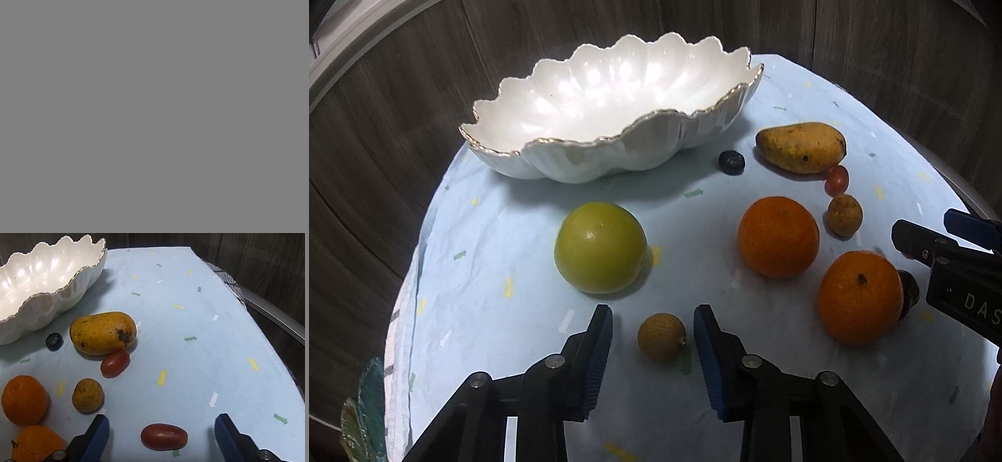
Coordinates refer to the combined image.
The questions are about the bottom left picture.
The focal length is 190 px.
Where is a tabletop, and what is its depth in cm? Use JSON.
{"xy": [235, 345], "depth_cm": 19.3}
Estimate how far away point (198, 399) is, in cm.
15.6
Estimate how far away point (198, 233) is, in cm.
37.4
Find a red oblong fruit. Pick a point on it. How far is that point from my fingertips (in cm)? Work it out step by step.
Where the fingertips would meet: at (163, 418), depth ≈ 12.9 cm
Red oblong fruit: at (163, 437), depth ≈ 12.4 cm
Ahead = object depth − fingertip depth = 12.4 − 12.9 = -0.5 cm
Right of the fingertips ≈ 0.1 cm
Down from the fingertips ≈ 1.2 cm
Straight-line distance = √(ahead² + right² + down²) = √((-0.5)² + 0.1² + 1.2²) = 1.3 cm
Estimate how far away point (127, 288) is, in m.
0.266
